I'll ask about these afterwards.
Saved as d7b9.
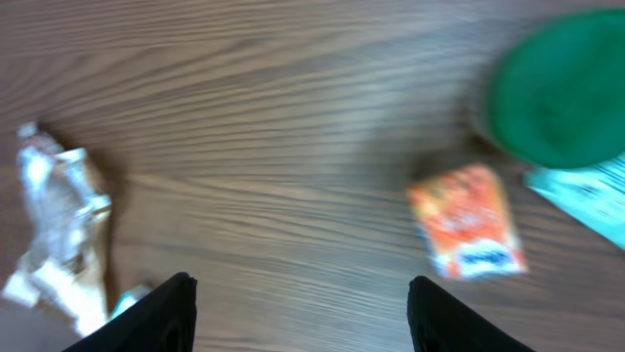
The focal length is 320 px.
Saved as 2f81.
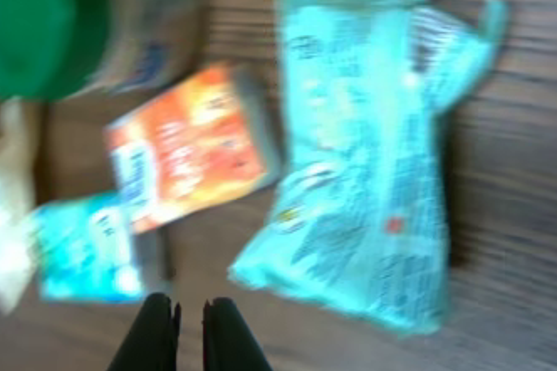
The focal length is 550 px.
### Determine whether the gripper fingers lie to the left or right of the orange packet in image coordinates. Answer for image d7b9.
left

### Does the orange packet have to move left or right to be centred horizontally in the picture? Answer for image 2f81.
right

